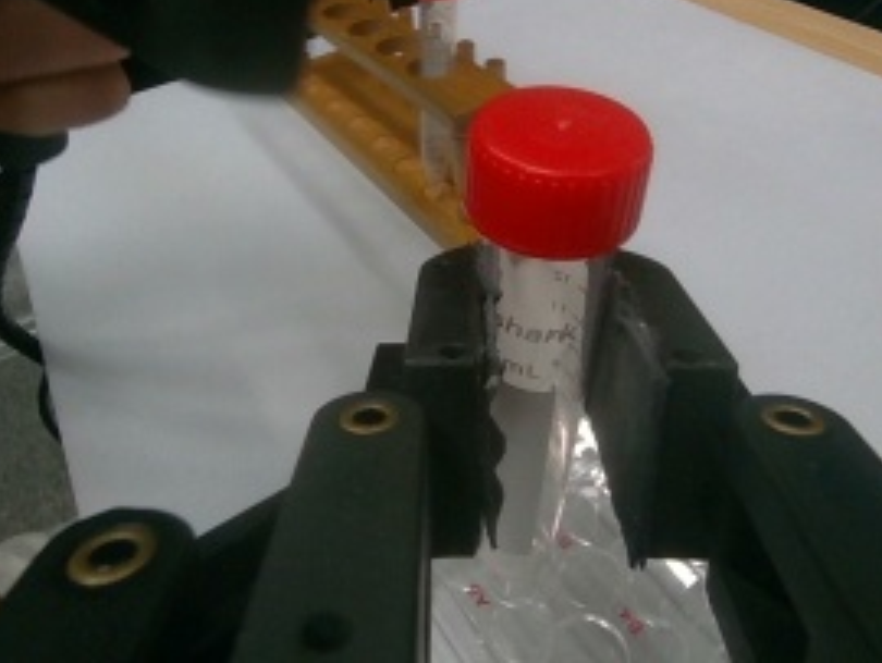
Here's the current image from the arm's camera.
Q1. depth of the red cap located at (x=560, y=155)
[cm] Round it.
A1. About 7 centimeters.

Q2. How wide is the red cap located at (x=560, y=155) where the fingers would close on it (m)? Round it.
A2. About 0.02 meters.

